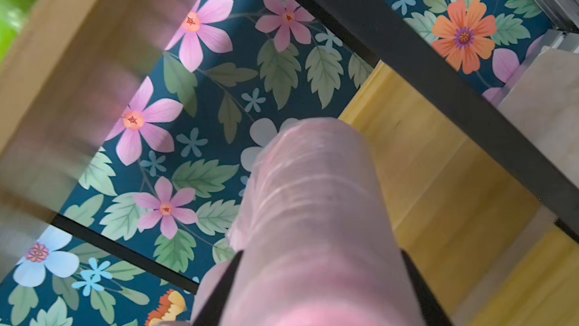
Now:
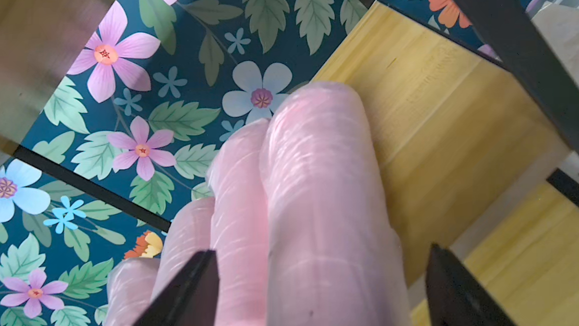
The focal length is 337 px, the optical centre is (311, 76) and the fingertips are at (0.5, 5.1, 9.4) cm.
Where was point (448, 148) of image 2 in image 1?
[451, 212]
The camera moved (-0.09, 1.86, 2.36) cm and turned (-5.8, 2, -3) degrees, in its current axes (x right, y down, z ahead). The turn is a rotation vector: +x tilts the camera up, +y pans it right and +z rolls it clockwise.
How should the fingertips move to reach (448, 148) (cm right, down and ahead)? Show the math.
In image 1: (451, 212)
Lens distortion: small, but non-square pixels can throw off triangulation
Depth ≈ 14.7 cm
Right of the camera ≈ 6.0 cm
Down from the camera ≈ 2.9 cm
Offset = (right, down, depth) - fingertips = (6.0, 2.9, 14.7) - (0.5, 5.1, 9.4) = (5.5, -2.2, 5.3) cm
Between the fingers? no
